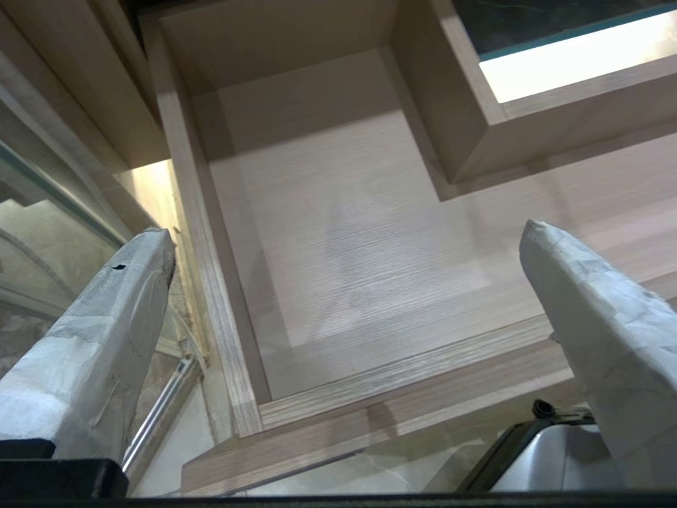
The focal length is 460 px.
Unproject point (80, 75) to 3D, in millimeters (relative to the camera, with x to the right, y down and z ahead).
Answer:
(-218, -150, 368)

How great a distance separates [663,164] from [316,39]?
411 millimetres

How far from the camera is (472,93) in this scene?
1.358 ft

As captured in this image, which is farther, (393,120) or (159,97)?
(393,120)

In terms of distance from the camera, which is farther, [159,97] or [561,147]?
[561,147]

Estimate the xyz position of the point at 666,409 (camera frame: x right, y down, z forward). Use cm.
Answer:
(5.5, 2.6, 7.9)

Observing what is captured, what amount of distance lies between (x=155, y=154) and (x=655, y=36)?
654 millimetres

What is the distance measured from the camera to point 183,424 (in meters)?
0.66

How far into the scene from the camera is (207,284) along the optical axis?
0.34m

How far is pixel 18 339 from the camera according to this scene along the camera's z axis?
607 millimetres

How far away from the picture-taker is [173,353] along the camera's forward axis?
60.7 cm

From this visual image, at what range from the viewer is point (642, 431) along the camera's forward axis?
0.278 feet

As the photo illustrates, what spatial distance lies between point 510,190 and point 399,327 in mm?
197

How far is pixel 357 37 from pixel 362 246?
235mm

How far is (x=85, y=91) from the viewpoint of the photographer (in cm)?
38.6

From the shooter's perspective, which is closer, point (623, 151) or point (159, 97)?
point (159, 97)

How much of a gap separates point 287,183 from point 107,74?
20.1 cm

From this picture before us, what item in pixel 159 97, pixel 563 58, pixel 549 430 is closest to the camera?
pixel 159 97

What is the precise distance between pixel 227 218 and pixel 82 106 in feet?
0.56

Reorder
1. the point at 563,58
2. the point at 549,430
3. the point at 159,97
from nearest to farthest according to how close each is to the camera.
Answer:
the point at 159,97
the point at 549,430
the point at 563,58

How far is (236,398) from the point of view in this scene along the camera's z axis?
0.33 meters

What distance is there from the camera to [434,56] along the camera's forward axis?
45.6 centimetres

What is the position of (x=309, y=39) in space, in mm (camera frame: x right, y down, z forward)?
(-32, -231, 490)
